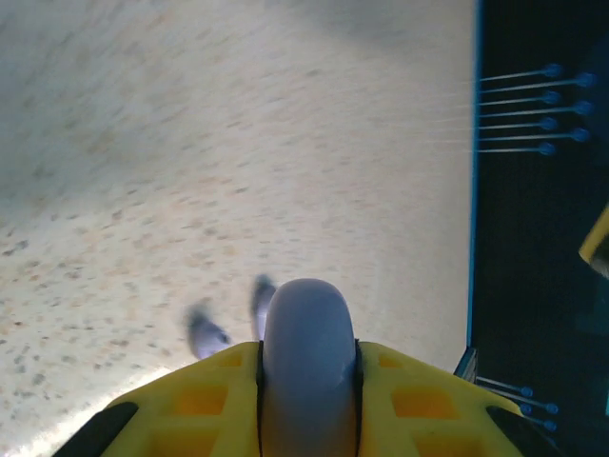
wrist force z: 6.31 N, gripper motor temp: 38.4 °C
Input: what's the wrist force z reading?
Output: 6.31 N
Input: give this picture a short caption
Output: yellow gripper over a speckled surface
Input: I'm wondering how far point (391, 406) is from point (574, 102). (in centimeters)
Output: 62 centimetres
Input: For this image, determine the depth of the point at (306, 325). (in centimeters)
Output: 8 centimetres
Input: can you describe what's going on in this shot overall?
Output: a yellow gripper is at the bottom of the frame with a smooth, rounded greyish-purple object between its jaws. below is a pale speckled surface, with a dark area along the right side where some thin pins with blue round ends are visible. part of another yellow thing pokes in at the right edge.
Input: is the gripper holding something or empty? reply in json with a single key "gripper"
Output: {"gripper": "holding something"}
